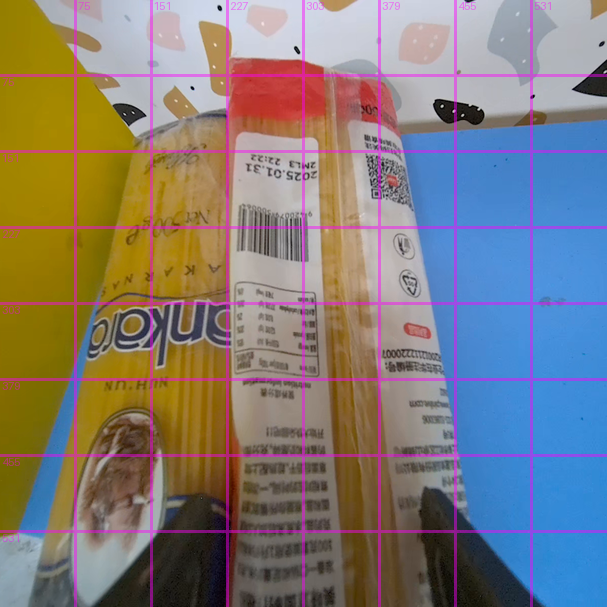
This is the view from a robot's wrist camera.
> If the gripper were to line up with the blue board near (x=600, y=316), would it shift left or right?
right
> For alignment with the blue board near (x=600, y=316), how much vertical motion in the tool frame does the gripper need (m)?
0.029 meters up
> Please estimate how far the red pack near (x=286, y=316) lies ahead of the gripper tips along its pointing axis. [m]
~0.041 meters
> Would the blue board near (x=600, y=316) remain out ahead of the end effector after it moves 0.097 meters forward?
nope
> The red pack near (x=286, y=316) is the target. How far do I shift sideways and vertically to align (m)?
0.009 meters to the left, 0.037 meters up
